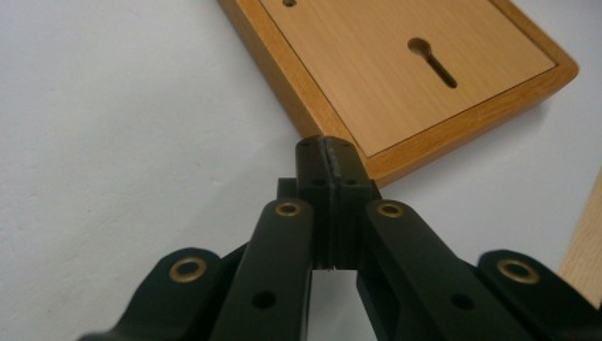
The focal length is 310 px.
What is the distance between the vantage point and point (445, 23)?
0.423 ft

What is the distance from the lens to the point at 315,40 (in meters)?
0.122

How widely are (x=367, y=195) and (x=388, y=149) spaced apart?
3.5cm

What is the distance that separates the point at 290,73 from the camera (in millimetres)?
115

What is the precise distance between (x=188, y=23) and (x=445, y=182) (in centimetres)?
14.0

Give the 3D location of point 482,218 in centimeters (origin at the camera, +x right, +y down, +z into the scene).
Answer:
(7.3, 1.9, 12.2)

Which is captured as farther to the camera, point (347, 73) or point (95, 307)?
point (347, 73)

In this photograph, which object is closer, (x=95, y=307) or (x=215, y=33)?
(x=95, y=307)

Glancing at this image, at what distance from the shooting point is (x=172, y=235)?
0.351ft

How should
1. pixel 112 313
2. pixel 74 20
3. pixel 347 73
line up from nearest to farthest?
pixel 112 313
pixel 347 73
pixel 74 20

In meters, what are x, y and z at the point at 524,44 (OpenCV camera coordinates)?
(0.095, -0.053, 0.129)

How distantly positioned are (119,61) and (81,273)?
0.090 metres

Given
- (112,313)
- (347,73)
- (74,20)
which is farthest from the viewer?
(74,20)

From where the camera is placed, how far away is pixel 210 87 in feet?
0.443

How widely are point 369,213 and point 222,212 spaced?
0.061m

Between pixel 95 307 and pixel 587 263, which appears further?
pixel 587 263

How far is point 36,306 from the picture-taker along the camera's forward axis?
94 millimetres

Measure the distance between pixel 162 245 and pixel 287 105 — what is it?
0.071 metres

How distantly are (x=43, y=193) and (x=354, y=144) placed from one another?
0.364 feet

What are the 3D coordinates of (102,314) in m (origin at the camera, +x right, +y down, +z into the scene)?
(-0.061, 0.045, 0.095)

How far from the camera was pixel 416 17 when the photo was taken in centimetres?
12.8

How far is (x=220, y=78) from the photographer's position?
137mm

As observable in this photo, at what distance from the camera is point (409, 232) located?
2.58 inches
